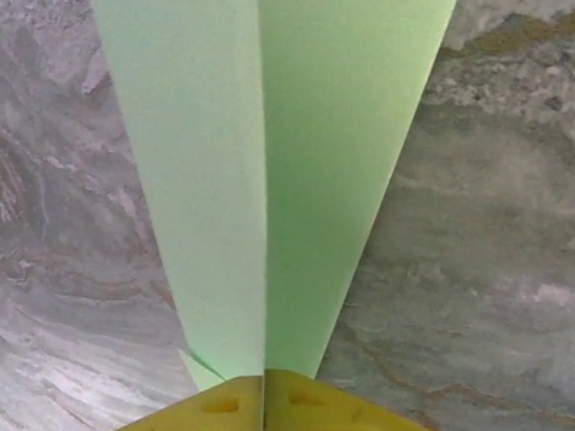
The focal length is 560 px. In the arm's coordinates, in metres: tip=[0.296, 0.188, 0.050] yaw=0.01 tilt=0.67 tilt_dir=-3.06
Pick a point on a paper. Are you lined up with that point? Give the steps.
Paper: pixel (270, 77)
Where the gripper would land, going straight down: (367, 291)
Error right in the image ≈ -0.021 m
Error up in the image ≈ 0.045 m
Image right, in the arm's axes = (cos(yaw), sin(yaw)) = (cos(0.01), sin(0.01)) = (1.000, 0.010)
Image up, in the arm's axes = (-sin(yaw), cos(yaw)) = (-0.010, 1.000)
Move = error right · image right + error up · image up = -0.021 · (1.000, 0.010) + 0.045 · (-0.010, 1.000) = (-0.021, 0.045) m
Target = tip + move = (0.296, 0.188) + (-0.021, 0.045) = (0.275, 0.233) m
Length of the move = √((-0.021)² + 0.045²) = 0.050 m
Lined up (within 0.02 m)? 0.050 ≥ 0.02, so no
